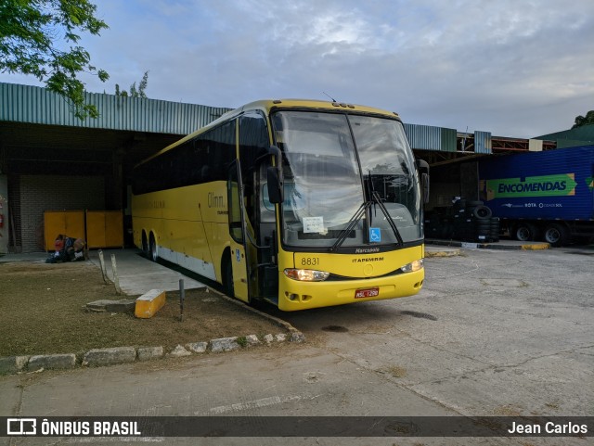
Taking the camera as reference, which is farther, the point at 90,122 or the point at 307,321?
the point at 90,122

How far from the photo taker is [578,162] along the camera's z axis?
60.4 ft

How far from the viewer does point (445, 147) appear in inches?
803

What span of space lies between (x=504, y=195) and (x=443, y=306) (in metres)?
15.7

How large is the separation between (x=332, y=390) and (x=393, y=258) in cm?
276

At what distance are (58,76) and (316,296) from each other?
6313 millimetres

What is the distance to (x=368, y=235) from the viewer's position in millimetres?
6602

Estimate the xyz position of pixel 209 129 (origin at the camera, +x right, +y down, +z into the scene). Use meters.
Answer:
(-1.86, -1.99, 9.52)

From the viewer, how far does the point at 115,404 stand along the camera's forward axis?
14.1 feet

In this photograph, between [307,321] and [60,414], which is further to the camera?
[307,321]

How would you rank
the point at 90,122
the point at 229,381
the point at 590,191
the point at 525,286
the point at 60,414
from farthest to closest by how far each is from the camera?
the point at 590,191 > the point at 90,122 > the point at 525,286 > the point at 229,381 > the point at 60,414

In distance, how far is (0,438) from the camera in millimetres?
3660

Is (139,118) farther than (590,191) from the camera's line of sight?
No

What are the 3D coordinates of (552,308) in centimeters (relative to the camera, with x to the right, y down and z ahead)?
(472, 158, 829)

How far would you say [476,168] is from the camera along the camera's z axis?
79.0 ft

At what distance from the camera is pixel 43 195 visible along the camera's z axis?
19.7 metres

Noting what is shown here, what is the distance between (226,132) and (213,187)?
1177 mm

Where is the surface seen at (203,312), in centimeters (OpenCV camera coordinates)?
(-156, 149, 750)

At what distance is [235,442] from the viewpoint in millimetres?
3586

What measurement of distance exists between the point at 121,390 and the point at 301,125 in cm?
429

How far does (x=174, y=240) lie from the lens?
12.3 m

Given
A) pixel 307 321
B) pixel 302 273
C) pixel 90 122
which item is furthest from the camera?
pixel 90 122

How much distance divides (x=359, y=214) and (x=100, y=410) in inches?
162
